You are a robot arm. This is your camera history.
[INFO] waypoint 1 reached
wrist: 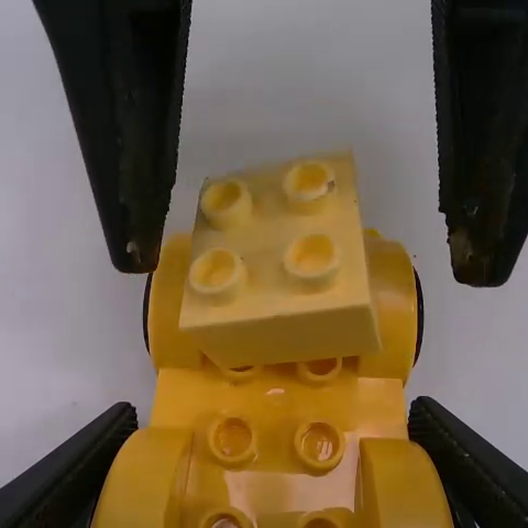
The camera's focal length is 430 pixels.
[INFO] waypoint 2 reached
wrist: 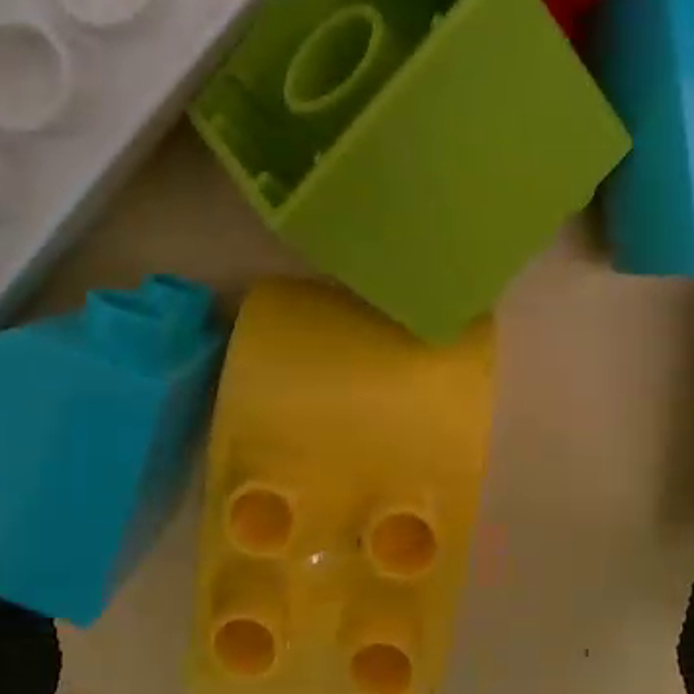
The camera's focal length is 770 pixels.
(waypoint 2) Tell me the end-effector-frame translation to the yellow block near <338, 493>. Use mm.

4 millimeters to the left, 18 millimeters up and 2 millimeters forward.

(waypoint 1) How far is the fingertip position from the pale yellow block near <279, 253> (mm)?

Around 41 millimeters.

